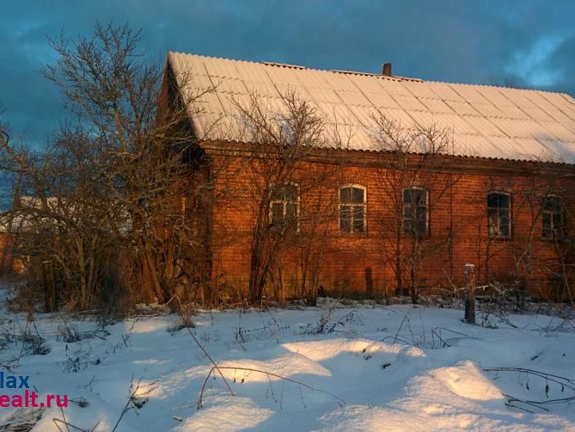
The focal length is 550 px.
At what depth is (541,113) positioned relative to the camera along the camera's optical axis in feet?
61.0

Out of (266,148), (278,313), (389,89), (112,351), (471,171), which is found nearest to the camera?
(112,351)

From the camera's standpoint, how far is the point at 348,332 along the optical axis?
7.38 m

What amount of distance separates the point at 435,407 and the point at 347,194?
9.94 metres

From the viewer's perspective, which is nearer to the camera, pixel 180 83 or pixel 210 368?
pixel 210 368

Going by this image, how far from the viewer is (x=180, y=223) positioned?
11.2 meters

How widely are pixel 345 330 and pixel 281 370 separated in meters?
2.77

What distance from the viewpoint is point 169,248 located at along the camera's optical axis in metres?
11.5

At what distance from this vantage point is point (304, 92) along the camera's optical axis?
16308 millimetres

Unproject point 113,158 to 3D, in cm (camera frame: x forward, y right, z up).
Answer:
(1075, -337, 110)

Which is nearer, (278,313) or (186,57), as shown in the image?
(278,313)

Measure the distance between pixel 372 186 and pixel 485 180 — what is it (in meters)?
3.31

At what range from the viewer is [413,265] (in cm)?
1320

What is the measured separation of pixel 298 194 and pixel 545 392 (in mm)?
7927

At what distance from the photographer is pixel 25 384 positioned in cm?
496

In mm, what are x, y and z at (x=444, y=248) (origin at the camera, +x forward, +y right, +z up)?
(14514, 4128, -846)

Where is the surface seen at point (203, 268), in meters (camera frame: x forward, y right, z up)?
(12.04, -1.83, -1.13)

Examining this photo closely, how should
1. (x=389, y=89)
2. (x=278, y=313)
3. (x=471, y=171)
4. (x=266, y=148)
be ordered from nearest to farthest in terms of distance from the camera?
1. (x=278, y=313)
2. (x=266, y=148)
3. (x=471, y=171)
4. (x=389, y=89)

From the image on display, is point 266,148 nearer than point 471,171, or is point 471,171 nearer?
point 266,148

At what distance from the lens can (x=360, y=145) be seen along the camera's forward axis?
1357cm

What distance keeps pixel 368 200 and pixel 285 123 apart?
2799 mm

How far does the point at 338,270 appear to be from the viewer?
13.7 m

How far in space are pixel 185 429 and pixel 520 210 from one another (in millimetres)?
13318
